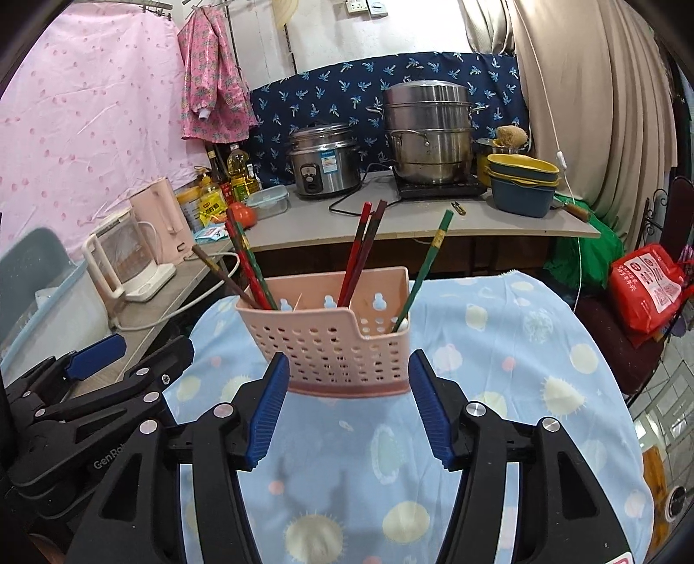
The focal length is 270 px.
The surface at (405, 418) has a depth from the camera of 284mm.
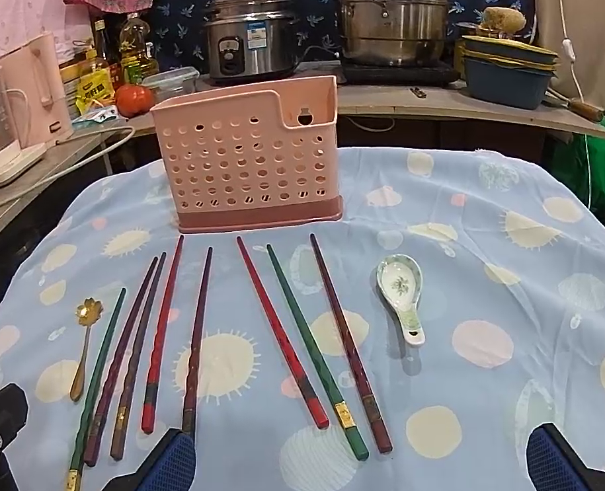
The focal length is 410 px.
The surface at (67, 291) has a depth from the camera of 388mm.
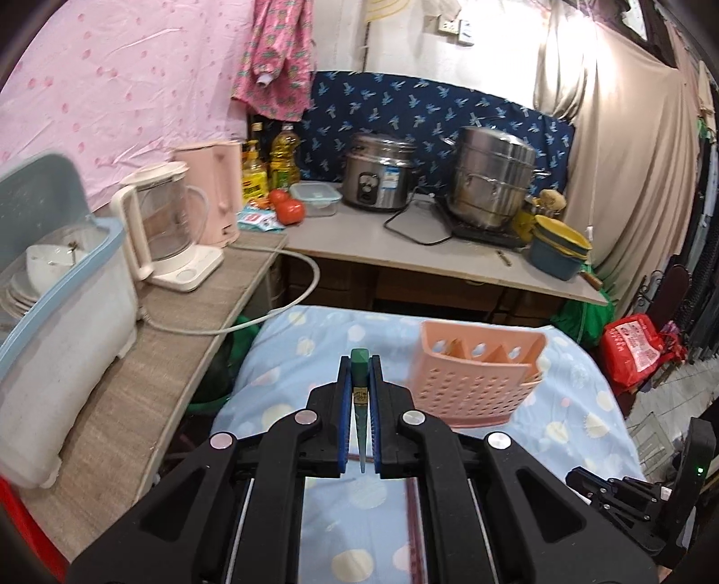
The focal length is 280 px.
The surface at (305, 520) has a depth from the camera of 233mm.
